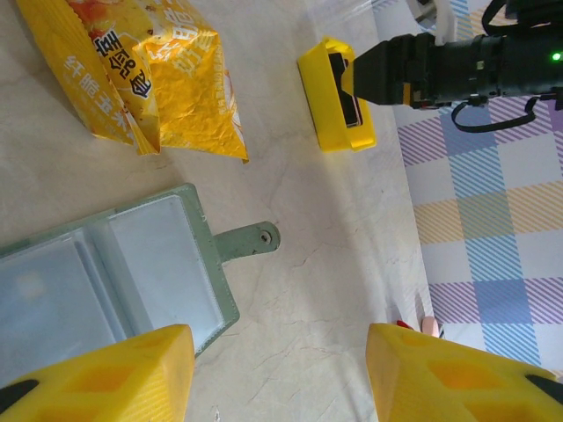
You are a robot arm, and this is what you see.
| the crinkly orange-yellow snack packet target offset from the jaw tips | 0.06 m to the left; 0.06 m up; 0.09 m forward |
